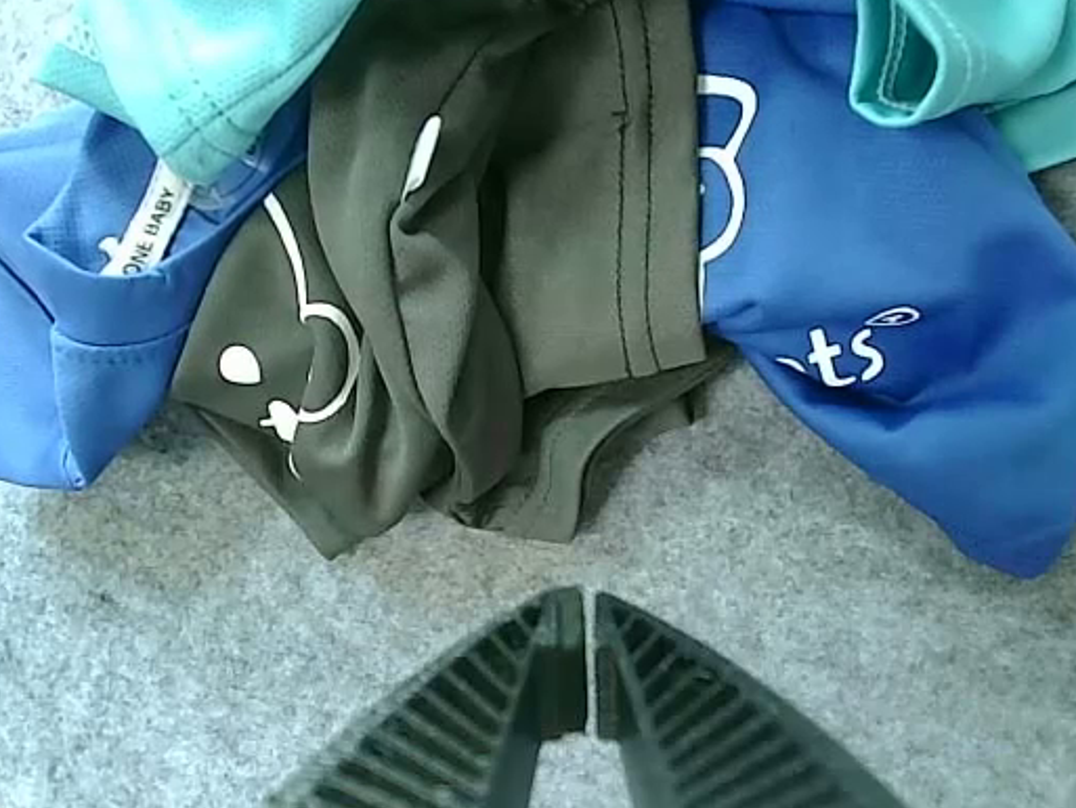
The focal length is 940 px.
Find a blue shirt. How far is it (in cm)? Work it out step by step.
Pixel: (890, 271)
Opposite edges: (774, 392), (1008, 149)
Span in pixels = √((1008 − 774)² + (392 − 149)²) = 337 px
True span ≈ 7.6 cm
Depth = focal length × true span / span in pixels = 940 × 7.6 / 337 = 21.2 cm
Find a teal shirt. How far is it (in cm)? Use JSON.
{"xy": [191, 45], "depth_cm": 18.5}
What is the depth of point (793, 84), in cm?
21.6
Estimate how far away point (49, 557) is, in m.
0.30
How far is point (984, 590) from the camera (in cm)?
24.4
